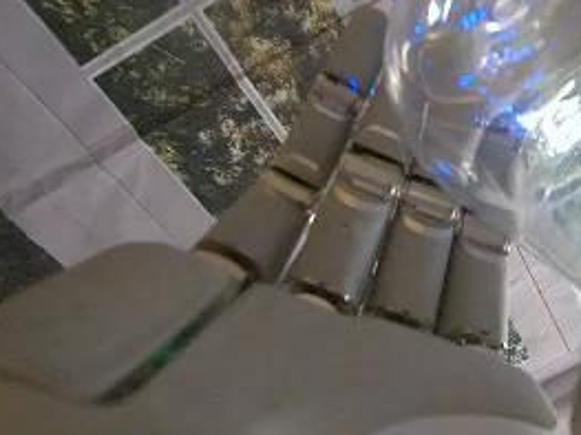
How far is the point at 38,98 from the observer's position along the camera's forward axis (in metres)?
0.571

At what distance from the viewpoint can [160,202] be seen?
0.611 meters

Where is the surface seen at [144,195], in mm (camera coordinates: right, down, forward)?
(-142, -23, 608)

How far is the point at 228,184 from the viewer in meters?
0.596

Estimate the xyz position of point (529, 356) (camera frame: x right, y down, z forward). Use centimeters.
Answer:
(35.1, 19.8, 68.1)

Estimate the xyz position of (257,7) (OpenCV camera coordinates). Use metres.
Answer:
(-0.027, -0.189, 0.514)

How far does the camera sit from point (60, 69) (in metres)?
0.559

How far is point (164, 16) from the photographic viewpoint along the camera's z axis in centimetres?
52.8

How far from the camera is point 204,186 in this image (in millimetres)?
599

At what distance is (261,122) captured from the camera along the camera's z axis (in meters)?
0.564

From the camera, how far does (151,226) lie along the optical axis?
62.3 centimetres

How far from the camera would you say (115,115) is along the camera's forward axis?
57.3cm

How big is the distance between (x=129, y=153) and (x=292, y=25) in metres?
0.208
